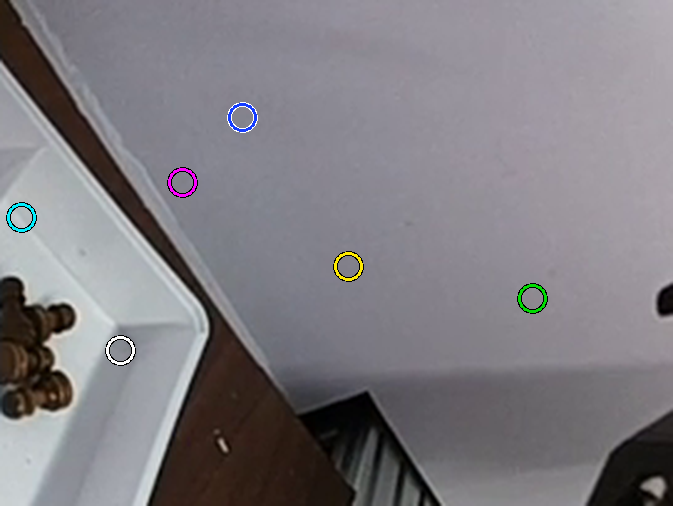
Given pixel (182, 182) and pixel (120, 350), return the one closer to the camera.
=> Pixel (120, 350)
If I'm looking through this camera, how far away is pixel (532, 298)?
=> Approximately 492 mm
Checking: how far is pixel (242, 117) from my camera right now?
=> Approximately 469 mm
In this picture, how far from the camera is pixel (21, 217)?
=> Approximately 337 mm
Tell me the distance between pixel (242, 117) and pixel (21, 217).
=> Approximately 164 mm
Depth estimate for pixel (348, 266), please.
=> Approximately 504 mm
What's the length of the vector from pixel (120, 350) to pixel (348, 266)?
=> Approximately 182 mm
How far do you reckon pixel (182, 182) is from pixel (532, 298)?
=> Approximately 221 mm
